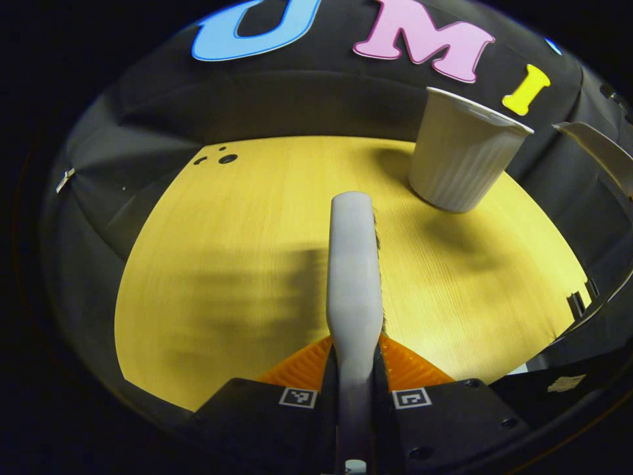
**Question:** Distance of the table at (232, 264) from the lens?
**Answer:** 11.7 in.

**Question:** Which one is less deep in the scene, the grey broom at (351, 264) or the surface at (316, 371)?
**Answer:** The surface at (316, 371).

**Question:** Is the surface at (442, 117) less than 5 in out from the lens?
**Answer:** No.

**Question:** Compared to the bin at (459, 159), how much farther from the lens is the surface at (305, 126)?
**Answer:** 10.8 in.

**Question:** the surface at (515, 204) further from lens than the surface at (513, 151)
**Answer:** Yes.

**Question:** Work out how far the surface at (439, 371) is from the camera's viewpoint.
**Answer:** 3.0 in.

